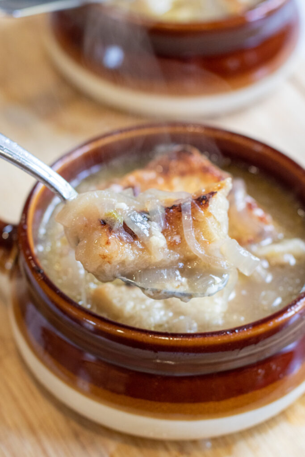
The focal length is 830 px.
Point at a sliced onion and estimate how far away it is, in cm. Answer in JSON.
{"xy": [194, 240], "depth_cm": 31.3}
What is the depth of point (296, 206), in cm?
39.0
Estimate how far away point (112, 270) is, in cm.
30.8
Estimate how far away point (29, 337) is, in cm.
34.4
